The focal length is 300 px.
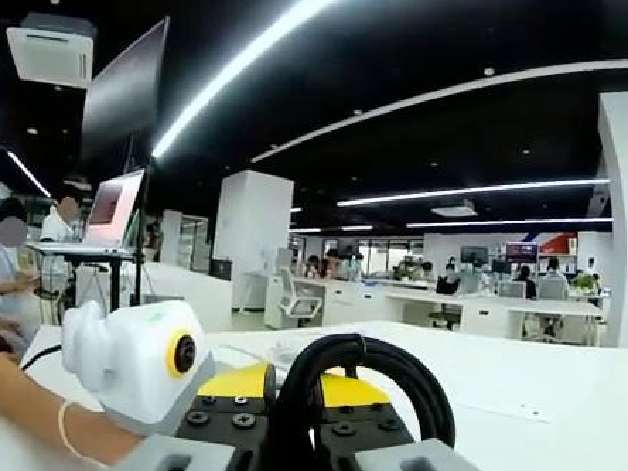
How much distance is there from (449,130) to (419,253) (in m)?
2.546

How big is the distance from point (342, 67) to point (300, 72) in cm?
43.9

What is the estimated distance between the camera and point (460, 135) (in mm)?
3189

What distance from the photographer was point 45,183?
4095 mm

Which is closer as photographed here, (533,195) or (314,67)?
(314,67)

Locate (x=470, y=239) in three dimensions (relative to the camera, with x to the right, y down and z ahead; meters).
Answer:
(2.919, 0.067, 5.041)

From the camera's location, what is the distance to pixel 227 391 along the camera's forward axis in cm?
8.8

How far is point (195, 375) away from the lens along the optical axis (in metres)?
0.160

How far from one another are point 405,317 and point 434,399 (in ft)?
9.944

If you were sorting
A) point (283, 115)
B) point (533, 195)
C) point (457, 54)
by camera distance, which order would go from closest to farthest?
point (457, 54), point (283, 115), point (533, 195)

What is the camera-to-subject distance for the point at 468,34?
1714 mm

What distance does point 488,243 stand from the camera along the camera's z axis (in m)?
4.868

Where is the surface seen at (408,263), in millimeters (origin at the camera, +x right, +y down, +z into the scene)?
(1646, 487, 5037)

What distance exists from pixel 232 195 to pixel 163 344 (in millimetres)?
5219

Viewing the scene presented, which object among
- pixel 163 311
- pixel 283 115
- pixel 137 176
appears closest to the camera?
pixel 163 311

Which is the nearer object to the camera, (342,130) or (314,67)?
(314,67)

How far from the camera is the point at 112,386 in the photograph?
0.387 ft

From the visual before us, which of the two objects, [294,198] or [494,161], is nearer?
[494,161]

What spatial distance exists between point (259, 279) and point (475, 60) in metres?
4.155

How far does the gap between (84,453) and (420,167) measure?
4.734 m

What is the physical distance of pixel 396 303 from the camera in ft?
9.104

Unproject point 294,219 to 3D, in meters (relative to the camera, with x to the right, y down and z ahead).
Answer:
(-0.368, -0.302, 5.780)

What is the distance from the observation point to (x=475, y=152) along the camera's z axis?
3.461 m
